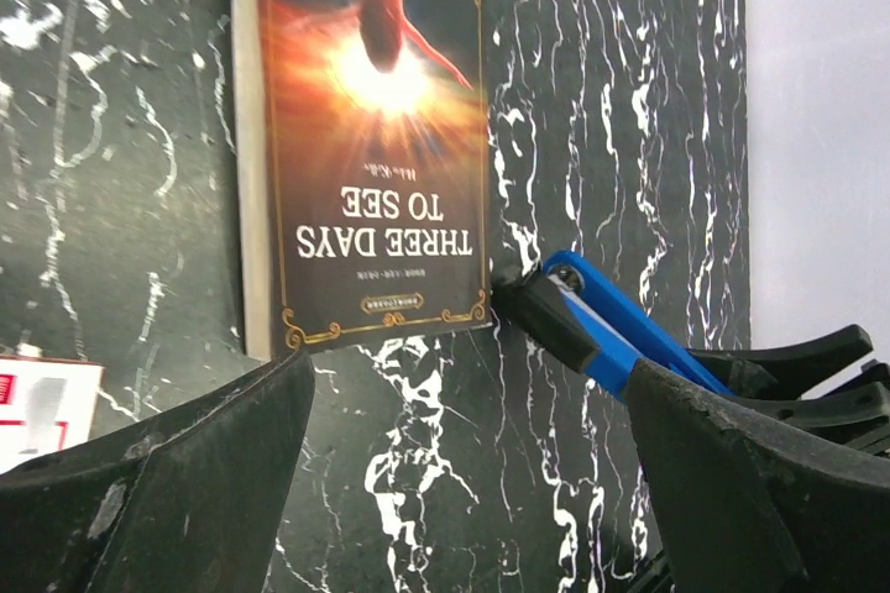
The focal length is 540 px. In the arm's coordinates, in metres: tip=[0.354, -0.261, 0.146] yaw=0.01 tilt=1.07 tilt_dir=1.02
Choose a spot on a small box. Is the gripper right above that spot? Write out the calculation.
Small box: at (26, 394)
Spot straight below the gripper: (284, 335)
Gap right in the image ≈ -0.087 m
Gap up in the image ≈ -0.015 m
Image right, in the arm's axes = (cos(yaw), sin(yaw)) = (cos(0.01), sin(0.01)) = (1.000, 0.010)
Image up, in the arm's axes = (-sin(yaw), cos(yaw)) = (-0.010, 1.000)
Move = gap right × image right + gap up × image up = -0.087 × (1.000, 0.010) + (-0.015) × (-0.010, 1.000) = (-0.087, -0.016) m
New position = tip + move = (0.354, -0.261) + (-0.087, -0.016) = (0.267, -0.277) m
Distance to move = √((-0.087)² + (-0.016)²) = 0.088 m
Lined up (within 0.02 m)? 0.088 ≥ 0.02, so no
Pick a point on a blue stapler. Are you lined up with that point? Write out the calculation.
Blue stapler: at (561, 302)
Spot straight below the gripper: (284, 335)
Gap right in the image ≈ 0.150 m
Gap up in the image ≈ 0.010 m
Image right, in the arm's axes = (cos(yaw), sin(yaw)) = (cos(0.01), sin(0.01)) = (1.000, 0.010)
Image up, in the arm's axes = (-sin(yaw), cos(yaw)) = (-0.010, 1.000)
Move = gap right × image right + gap up × image up = 0.150 × (1.000, 0.010) + 0.010 × (-0.010, 1.000) = (0.150, 0.011) m
New position = tip + move = (0.354, -0.261) + (0.150, 0.011) = (0.504, -0.250) m
Distance to move = √(0.150² + 0.011²) = 0.150 m
Lined up (within 0.02 m)? 0.150 ≥ 0.02, so no
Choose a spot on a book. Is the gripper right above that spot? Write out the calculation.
Book: at (361, 101)
Spot straight below the gripper: (284, 335)
Gap right in the image ≈ 0.039 m
Gap up in the image ≈ 0.108 m
Image right, in the arm's axes = (cos(yaw), sin(yaw)) = (cos(0.01), sin(0.01)) = (1.000, 0.010)
Image up, in the arm's axes = (-sin(yaw), cos(yaw)) = (-0.010, 1.000)
Move = gap right × image right + gap up × image up = 0.039 × (1.000, 0.010) + 0.108 × (-0.010, 1.000) = (0.038, 0.108) m
New position = tip + move = (0.354, -0.261) + (0.038, 0.108) = (0.392, -0.153) m
Distance to move = √(0.038² + 0.108²) = 0.114 m
Lined up (within 0.02 m)? 0.114 ≥ 0.02, so no
